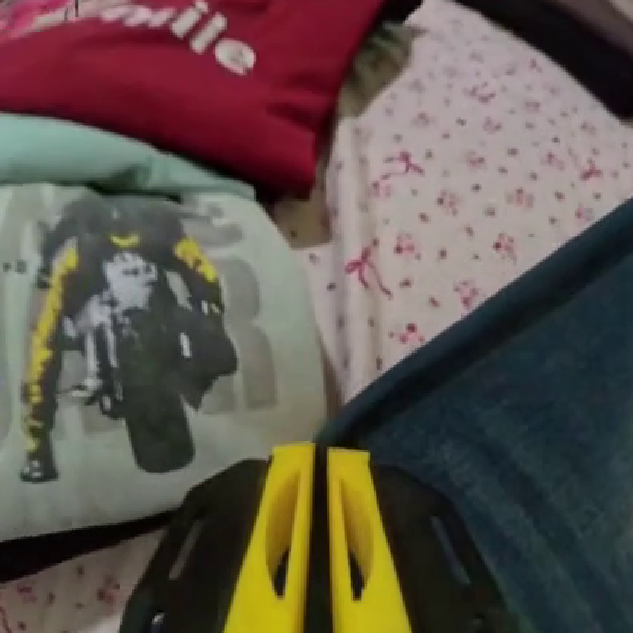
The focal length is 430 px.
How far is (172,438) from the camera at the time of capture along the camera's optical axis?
5.39 inches

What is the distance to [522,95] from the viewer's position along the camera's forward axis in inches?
13.01

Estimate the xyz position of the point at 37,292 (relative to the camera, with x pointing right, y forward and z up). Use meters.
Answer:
(-0.098, 0.137, 0.014)

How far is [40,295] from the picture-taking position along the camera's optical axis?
0.449 feet

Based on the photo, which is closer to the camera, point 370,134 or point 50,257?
point 50,257

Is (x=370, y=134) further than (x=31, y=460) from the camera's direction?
Yes

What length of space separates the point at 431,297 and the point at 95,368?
17.6 centimetres

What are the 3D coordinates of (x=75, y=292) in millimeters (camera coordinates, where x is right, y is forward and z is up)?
(-85, 142, 13)

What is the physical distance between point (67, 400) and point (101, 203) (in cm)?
9.3

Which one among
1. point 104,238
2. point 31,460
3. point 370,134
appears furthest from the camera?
point 370,134

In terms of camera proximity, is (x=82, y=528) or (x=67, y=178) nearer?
(x=82, y=528)

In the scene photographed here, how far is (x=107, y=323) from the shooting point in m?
0.142

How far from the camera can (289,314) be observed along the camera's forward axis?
0.167m

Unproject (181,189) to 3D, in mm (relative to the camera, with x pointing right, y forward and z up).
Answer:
(-64, 205, 64)

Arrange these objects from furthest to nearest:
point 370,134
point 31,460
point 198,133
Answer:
point 370,134 > point 198,133 > point 31,460

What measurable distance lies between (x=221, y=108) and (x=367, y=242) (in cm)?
11.3

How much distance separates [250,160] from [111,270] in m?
0.112

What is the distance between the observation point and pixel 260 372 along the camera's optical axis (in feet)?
0.508

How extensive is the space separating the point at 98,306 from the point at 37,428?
0.152 ft

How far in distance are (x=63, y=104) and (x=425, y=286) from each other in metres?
0.220

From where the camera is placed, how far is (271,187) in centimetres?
24.9

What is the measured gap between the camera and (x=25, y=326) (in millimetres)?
131

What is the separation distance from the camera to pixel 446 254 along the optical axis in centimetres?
25.3
